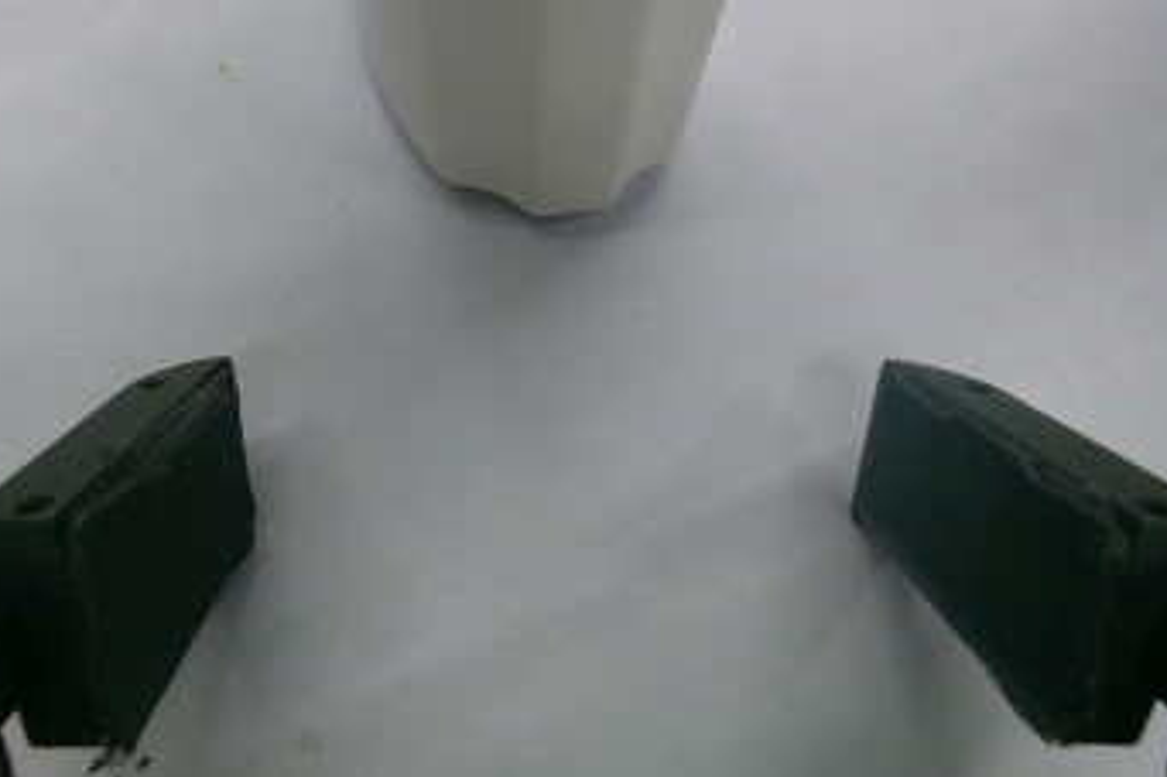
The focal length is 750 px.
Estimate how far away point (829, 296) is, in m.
0.117
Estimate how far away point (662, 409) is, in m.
0.108
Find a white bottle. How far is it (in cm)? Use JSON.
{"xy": [539, 90], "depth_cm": 9.6}
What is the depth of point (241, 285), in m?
0.116
